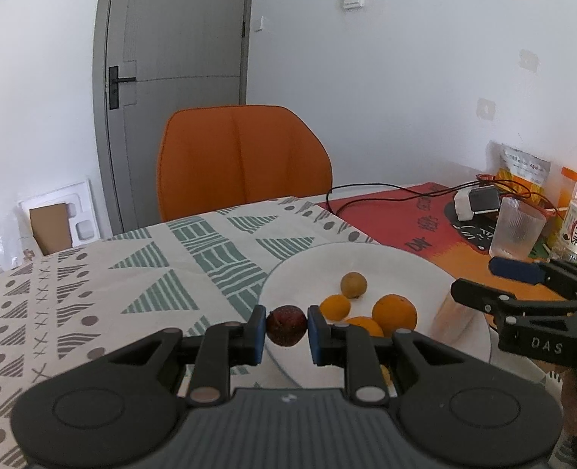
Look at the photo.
Can you tell how much farther the camera is from the point at (x=301, y=25) than from the orange chair at (x=241, y=159)?
[1] 11.9 in
[2] 2.5 in
[3] 5.5 in
[4] 26.1 in
1
depth of the point at (x=216, y=383)
[1] 4.0 in
[2] 2.5 in
[3] 1.5 in
2
Give me the depth of the point at (x=351, y=149).
[1] 64.5 in
[2] 40.2 in
2
If I drew a straight line from the small dark red fruit at (x=286, y=325) to the grey door at (x=169, y=68), how long would it be?
[1] 104.8 in
[2] 62.1 in
2
